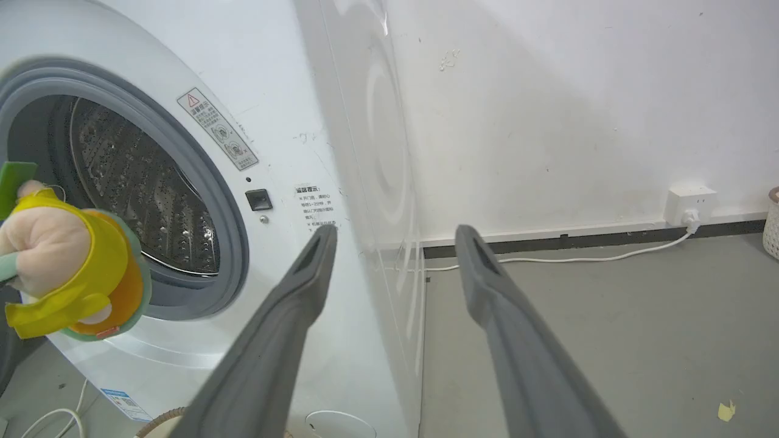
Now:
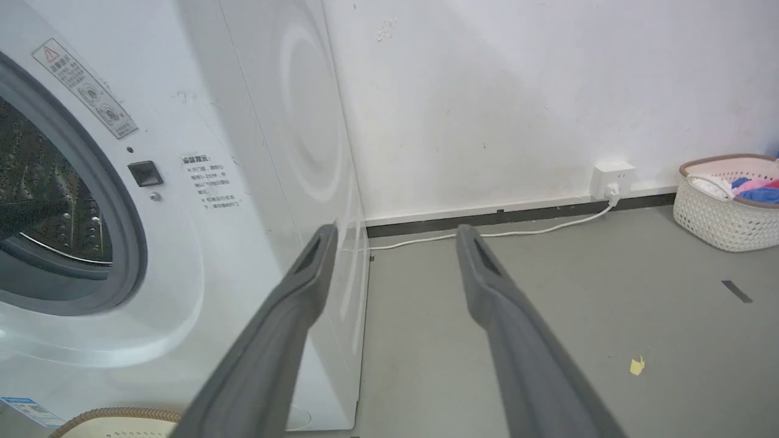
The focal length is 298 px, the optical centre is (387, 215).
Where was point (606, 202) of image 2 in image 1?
[684, 228]
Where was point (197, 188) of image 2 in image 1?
[305, 214]
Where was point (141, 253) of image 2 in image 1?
[243, 267]
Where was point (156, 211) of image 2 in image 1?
[263, 231]
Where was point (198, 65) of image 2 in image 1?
[320, 111]
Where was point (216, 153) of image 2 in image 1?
[326, 185]
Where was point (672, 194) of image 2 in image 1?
[760, 222]
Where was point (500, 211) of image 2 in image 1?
[564, 236]
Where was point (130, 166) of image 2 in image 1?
[247, 193]
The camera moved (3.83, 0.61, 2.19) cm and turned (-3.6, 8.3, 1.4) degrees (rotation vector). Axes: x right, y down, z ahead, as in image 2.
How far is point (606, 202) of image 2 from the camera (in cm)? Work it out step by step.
Same point in image 1: (684, 228)
Lens distortion: too large to triangulate
Depth ~ 83.3 cm
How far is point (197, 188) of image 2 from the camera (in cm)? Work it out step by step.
Same point in image 1: (305, 214)
Lens distortion: small
With the camera's turn undone = (305, 214) rotated by (3.6, -8.3, -1.4) degrees = (256, 197)
Parallax in x = 256 - 197 = 59 px
Pixels from centre = 256 - 387 = -131 px
Depth = (focal length * move right - pixels from centre * move ahead) / parallax = (298 * 3.83 - (-131) * 2.19) / 59 = (1141.34 - (-286.89)) / 59 = 1428.23 / 59 = 24.2 cm
